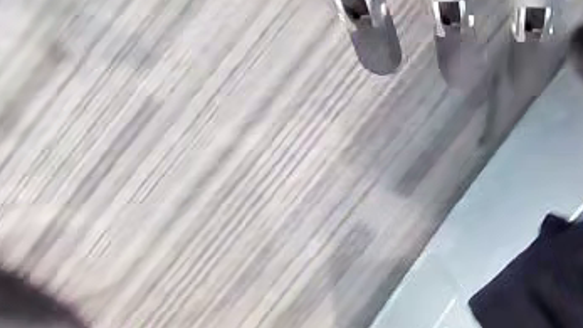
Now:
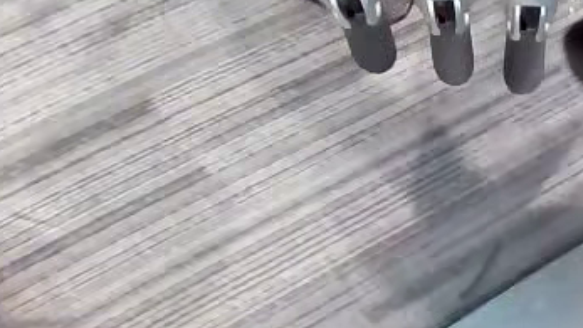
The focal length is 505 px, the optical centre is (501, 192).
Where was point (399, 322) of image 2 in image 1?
[428, 188]
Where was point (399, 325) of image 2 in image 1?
[430, 191]
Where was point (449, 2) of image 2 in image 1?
on the gripper
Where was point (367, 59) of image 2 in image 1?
on the gripper
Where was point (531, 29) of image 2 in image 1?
on the gripper
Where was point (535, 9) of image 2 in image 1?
on the gripper
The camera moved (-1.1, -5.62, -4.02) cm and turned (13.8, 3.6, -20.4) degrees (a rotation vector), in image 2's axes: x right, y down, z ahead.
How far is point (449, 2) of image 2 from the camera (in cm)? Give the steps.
Same point in image 1: it moves with the camera, so can't triangulate
Depth by eye ≈ 15.9 cm
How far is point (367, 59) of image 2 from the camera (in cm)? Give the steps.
Same point in image 1: it moves with the camera, so can't triangulate
Depth by eye ≈ 16.5 cm
